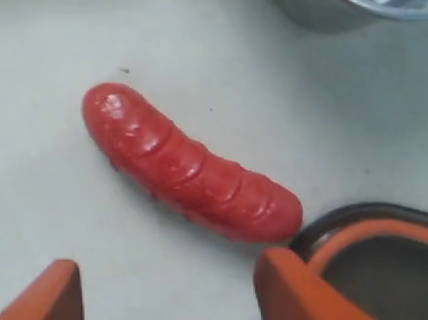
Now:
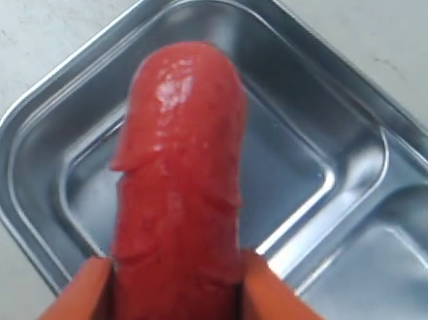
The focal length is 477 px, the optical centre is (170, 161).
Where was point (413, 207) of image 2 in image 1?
out of view
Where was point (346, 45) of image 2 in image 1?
out of view
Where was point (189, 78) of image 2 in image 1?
moved
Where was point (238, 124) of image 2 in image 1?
moved
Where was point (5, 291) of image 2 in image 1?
out of view
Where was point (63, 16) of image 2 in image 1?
out of view
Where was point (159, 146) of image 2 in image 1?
moved
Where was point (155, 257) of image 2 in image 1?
moved
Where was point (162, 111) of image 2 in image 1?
moved
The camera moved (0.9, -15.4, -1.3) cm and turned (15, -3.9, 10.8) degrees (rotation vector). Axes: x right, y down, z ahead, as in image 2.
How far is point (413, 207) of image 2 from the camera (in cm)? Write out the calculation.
Match in image 1: out of view, so can't triangulate
Depth by eye ≈ 22.0 cm
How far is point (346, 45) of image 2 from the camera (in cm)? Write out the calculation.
Match in image 1: out of view, so can't triangulate
Depth by eye ≈ 27.4 cm
